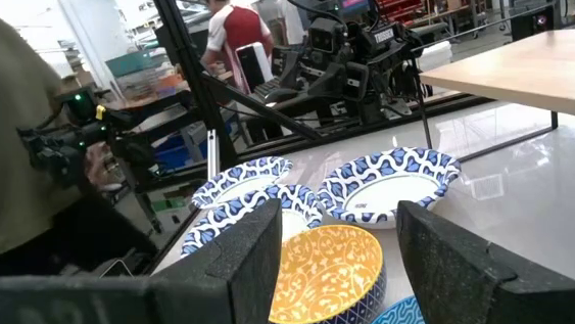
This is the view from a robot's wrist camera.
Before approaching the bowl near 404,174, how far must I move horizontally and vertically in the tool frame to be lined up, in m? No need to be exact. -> 0.14 m right, 0.14 m down
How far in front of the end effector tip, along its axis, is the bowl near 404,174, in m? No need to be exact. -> approximately 0.36 m
